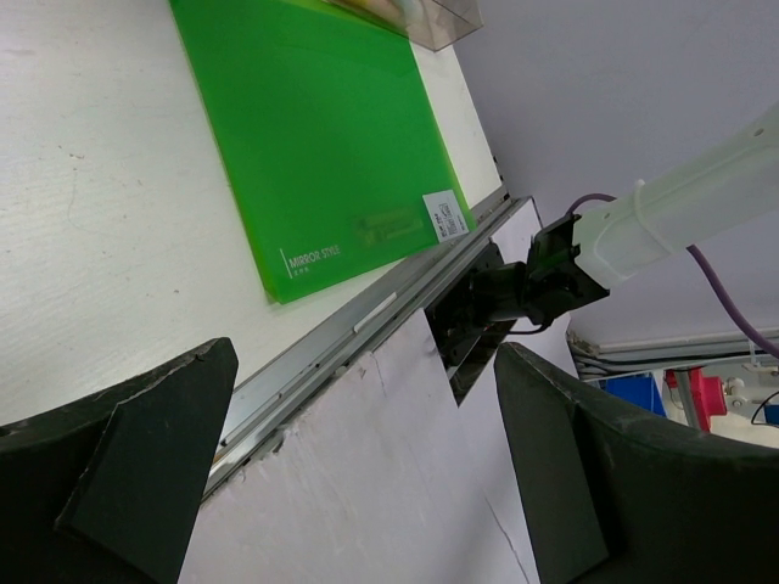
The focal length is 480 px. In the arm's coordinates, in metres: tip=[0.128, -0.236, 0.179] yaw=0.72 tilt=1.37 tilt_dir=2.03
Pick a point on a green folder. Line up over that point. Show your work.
Green folder: pixel (336, 158)
Going straight down, the gripper lands at: (120, 396)
Gap right in the image ≈ 0.133 m
Gap up in the image ≈ 0.217 m
Image right, in the arm's axes = (cos(yaw), sin(yaw)) = (cos(0.72), sin(0.72)) = (0.752, 0.659)
Image up, in the arm's axes = (-sin(yaw), cos(yaw)) = (-0.659, 0.752)
Move = gap right * image right + gap up * image up = 0.133 * (0.752, 0.659) + 0.217 * (-0.659, 0.752) = (-0.043, 0.251) m
Goal = tip + move = (0.128, -0.236) + (-0.043, 0.251) = (0.085, 0.015) m
Length of the move = sqrt((-0.043)^2 + 0.251^2) = 0.255 m
Lined up before the move (within 0.02 m)? 0.255 >= 0.02, so no
